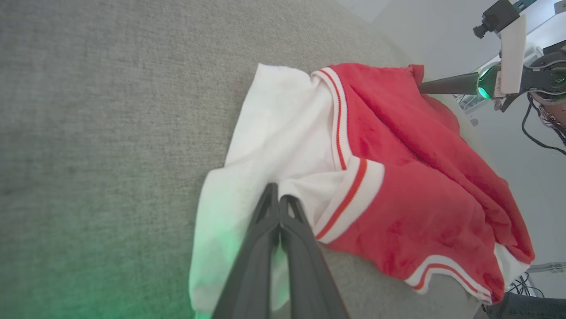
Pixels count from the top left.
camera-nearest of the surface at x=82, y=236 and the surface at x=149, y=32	the surface at x=82, y=236
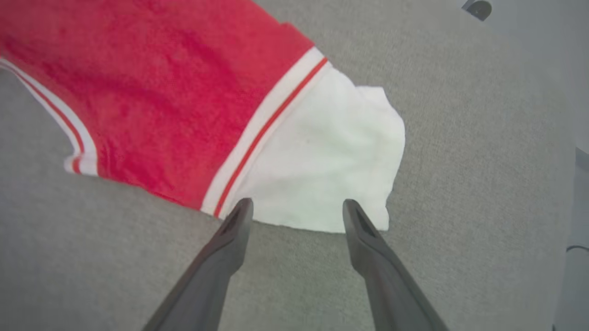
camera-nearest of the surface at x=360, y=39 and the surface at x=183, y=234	the surface at x=183, y=234
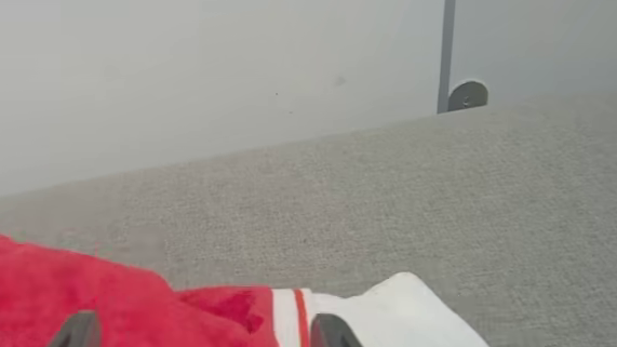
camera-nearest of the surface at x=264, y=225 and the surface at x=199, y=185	the surface at x=264, y=225
